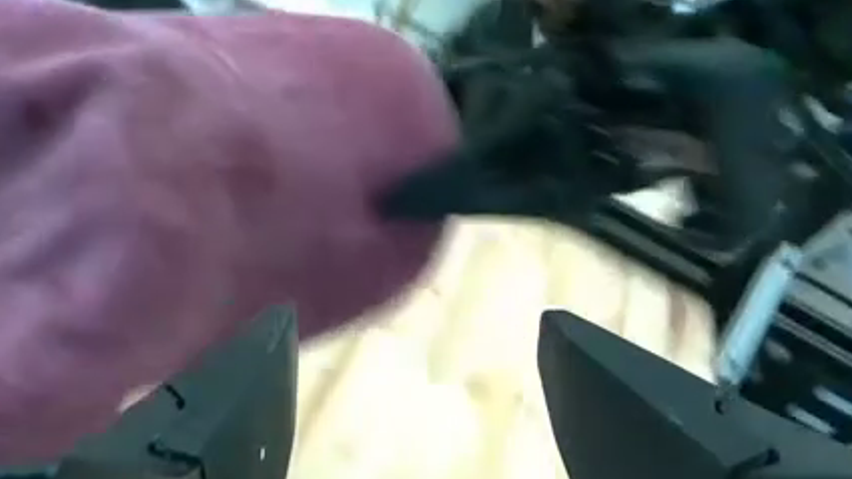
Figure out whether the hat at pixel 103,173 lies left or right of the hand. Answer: Should be left.
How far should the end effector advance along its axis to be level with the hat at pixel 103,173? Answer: Something like 9 cm.
